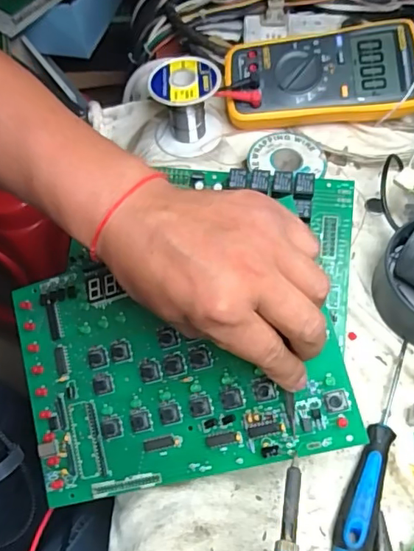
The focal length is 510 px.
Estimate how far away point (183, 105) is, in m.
0.455
